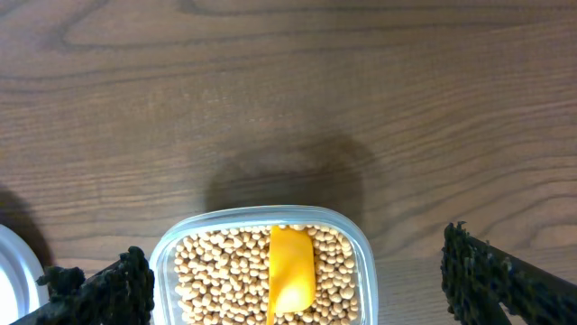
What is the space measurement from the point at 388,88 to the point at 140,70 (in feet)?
0.759

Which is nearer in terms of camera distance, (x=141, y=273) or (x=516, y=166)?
(x=141, y=273)

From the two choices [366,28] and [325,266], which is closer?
[325,266]

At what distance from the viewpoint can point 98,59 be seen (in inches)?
10.92

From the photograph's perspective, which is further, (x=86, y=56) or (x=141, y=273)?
(x=86, y=56)

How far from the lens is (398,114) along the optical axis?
26.4 centimetres

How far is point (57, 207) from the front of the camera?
0.292m

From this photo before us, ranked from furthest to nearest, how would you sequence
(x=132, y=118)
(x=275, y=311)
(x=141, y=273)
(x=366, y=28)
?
(x=132, y=118) → (x=366, y=28) → (x=275, y=311) → (x=141, y=273)

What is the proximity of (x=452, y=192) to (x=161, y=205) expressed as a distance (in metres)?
0.274

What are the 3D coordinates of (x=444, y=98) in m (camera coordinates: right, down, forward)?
(0.141, -0.055, 0.260)

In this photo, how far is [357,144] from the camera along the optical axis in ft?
0.879

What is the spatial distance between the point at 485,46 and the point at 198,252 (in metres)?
0.296

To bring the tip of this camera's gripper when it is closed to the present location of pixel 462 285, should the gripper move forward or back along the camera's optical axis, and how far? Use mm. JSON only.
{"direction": "back", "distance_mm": 18}

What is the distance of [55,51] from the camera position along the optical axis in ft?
0.917

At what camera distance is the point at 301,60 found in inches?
10.43

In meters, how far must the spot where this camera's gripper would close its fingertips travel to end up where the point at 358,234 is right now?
0.120

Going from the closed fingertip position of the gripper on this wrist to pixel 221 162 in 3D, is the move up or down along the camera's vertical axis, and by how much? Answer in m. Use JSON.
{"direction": "up", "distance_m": 0.033}

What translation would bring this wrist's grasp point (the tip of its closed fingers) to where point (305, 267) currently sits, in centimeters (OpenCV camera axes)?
(1.4, 4.1, 11.4)

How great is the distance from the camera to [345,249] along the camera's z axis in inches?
8.42

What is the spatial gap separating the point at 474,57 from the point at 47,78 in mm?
400

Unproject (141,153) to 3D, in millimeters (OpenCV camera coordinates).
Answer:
(-139, -8, 282)

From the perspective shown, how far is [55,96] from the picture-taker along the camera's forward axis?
0.929 ft

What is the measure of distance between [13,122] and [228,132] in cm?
21.7

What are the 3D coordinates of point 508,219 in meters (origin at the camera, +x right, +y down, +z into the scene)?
(0.203, 0.054, 0.265)

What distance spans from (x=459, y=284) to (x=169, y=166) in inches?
10.21

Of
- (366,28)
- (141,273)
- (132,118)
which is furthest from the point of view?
(132,118)

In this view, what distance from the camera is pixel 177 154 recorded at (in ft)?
0.917
